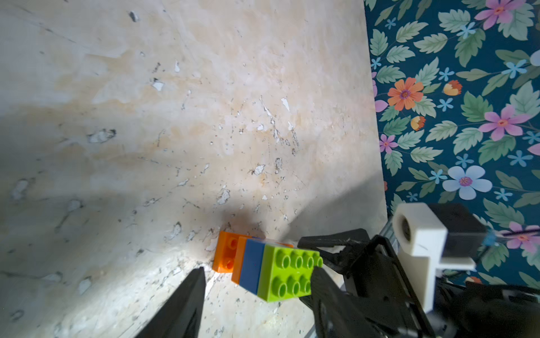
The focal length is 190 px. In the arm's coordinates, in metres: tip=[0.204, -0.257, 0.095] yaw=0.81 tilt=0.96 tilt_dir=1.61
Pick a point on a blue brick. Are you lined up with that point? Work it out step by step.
Blue brick: at (254, 252)
Where the gripper would land, going straight down: (188, 249)
Offset right in the picture ≈ 0.026 m
Offset up in the picture ≈ 0.001 m
Picture right, in the arm's axes = (cos(yaw), sin(yaw)) = (cos(0.81), sin(0.81)) = (0.689, 0.724)
Picture up, in the arm's axes = (-sin(yaw), cos(yaw)) = (-0.724, 0.689)
Move = offset right × picture right + offset up × picture up = 0.026 × (0.689, 0.724) + 0.001 × (-0.724, 0.689) = (0.017, 0.020) m
Target = tip + move = (0.204, -0.257) + (0.017, 0.020) = (0.221, -0.237) m
Length of the move = √(0.017² + 0.020²) = 0.026 m
Lined up (within 0.02 m)? 0.026 ≥ 0.02, so no
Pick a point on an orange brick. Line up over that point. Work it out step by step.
Orange brick: at (227, 241)
Where the gripper would land, going straight down: (188, 249)
Offset right in the picture ≈ 0.031 m
Offset up in the picture ≈ 0.004 m
Picture right, in the arm's axes = (cos(yaw), sin(yaw)) = (cos(0.81), sin(0.81)) = (0.689, 0.724)
Picture up, in the arm's axes = (-sin(yaw), cos(yaw)) = (-0.724, 0.689)
Move = offset right × picture right + offset up × picture up = 0.031 × (0.689, 0.724) + 0.004 × (-0.724, 0.689) = (0.018, 0.025) m
Target = tip + move = (0.204, -0.257) + (0.018, 0.025) = (0.222, -0.232) m
Length of the move = √(0.018² + 0.025²) = 0.031 m
Already lined up (within 0.02 m)? 0.031 ≥ 0.02, so no
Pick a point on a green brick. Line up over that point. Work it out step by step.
Green brick: at (287, 264)
Where the gripper would land, going straight down: (188, 249)
Offset right in the picture ≈ 0.038 m
Offset up in the picture ≈ -0.004 m
Picture right, in the arm's axes = (cos(yaw), sin(yaw)) = (cos(0.81), sin(0.81)) = (0.689, 0.724)
Picture up, in the arm's axes = (-sin(yaw), cos(yaw)) = (-0.724, 0.689)
Move = offset right × picture right + offset up × picture up = 0.038 × (0.689, 0.724) + (-0.004) × (-0.724, 0.689) = (0.029, 0.025) m
Target = tip + move = (0.204, -0.257) + (0.029, 0.025) = (0.233, -0.232) m
Length of the move = √(0.029² + 0.025²) = 0.038 m
Already lined up (within 0.02 m)? 0.038 ≥ 0.02, so no
